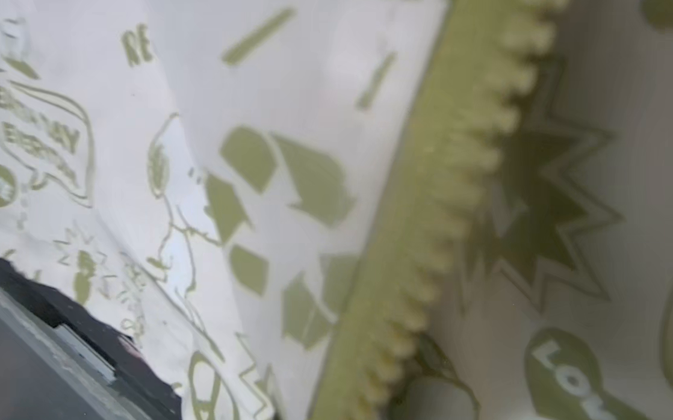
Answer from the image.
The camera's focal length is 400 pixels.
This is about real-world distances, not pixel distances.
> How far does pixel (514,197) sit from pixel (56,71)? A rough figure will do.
about 14 centimeters
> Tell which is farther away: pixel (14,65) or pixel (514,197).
pixel (14,65)
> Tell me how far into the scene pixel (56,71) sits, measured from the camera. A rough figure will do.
about 12 centimeters
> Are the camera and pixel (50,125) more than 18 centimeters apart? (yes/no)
no
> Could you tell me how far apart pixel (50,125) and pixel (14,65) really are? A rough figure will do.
about 2 centimeters
